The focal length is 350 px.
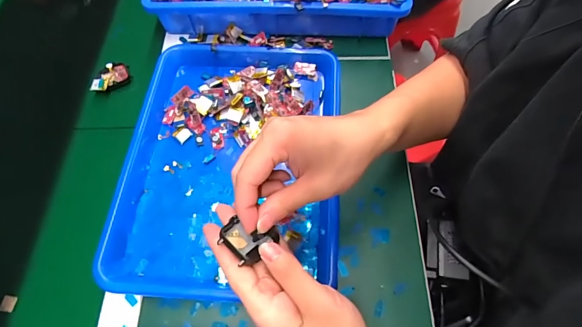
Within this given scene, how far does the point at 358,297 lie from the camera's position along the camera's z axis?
1.185 ft

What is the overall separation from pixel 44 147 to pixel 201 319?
129.0 centimetres

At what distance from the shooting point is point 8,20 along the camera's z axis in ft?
3.54

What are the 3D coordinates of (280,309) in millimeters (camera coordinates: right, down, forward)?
(-7, 100, 236)

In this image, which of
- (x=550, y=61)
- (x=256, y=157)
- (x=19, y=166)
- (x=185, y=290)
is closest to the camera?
(x=256, y=157)

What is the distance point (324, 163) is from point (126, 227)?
0.26 metres

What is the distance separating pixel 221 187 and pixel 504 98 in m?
0.31

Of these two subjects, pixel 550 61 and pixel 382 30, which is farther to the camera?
pixel 382 30

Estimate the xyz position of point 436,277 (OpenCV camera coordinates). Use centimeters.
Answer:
(17.4, 13.6, 41.4)

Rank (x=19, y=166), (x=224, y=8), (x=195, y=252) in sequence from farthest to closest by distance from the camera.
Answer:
(x=19, y=166) > (x=224, y=8) > (x=195, y=252)

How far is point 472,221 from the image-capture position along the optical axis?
38.4cm

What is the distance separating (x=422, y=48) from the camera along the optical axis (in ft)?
4.41

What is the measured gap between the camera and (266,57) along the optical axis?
49.1cm

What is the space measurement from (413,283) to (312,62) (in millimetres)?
309

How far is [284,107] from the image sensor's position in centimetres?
43.2

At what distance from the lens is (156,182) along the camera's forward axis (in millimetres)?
421

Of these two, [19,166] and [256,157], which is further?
[19,166]

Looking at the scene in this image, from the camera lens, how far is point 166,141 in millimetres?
446

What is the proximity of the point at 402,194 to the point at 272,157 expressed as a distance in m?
0.22

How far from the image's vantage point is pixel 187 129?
1.466 ft

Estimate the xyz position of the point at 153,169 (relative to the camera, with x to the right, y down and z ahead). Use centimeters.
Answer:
(-16.9, 0.7, 42.8)

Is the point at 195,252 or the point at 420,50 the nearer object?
the point at 195,252

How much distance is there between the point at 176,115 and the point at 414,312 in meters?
0.37
